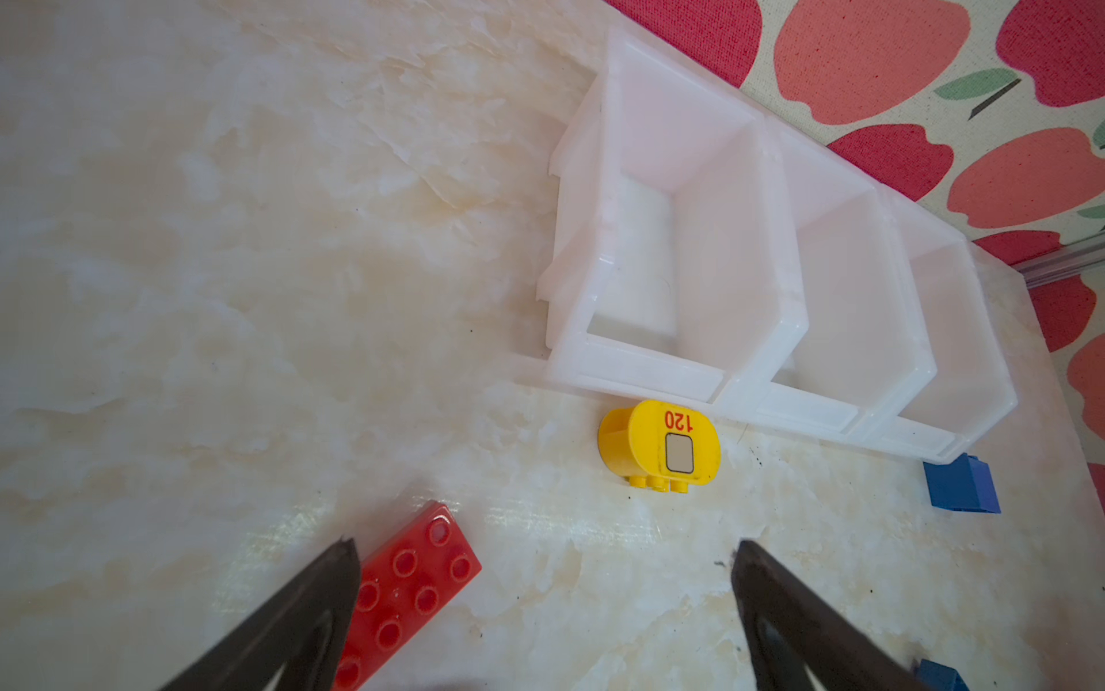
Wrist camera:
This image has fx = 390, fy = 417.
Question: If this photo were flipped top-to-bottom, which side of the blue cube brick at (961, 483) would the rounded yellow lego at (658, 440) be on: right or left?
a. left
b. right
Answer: a.

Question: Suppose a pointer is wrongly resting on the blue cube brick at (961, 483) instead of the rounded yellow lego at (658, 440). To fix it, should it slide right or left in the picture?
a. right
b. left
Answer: b.

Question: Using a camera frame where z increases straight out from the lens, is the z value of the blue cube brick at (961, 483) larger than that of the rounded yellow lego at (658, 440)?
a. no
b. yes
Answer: b.

